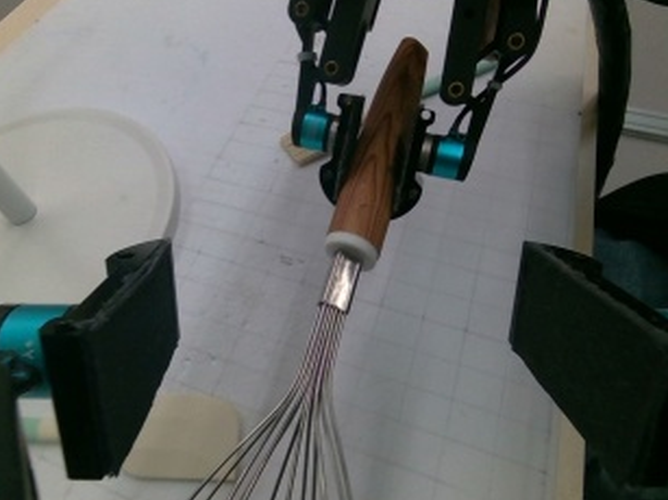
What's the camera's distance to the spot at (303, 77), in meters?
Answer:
0.174 meters
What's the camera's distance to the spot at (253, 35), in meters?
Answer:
0.414 meters
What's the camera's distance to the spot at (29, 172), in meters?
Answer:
0.319 meters
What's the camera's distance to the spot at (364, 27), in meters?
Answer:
0.167 meters
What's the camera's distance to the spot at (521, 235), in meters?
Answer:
0.298 meters
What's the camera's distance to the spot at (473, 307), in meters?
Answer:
0.273 meters
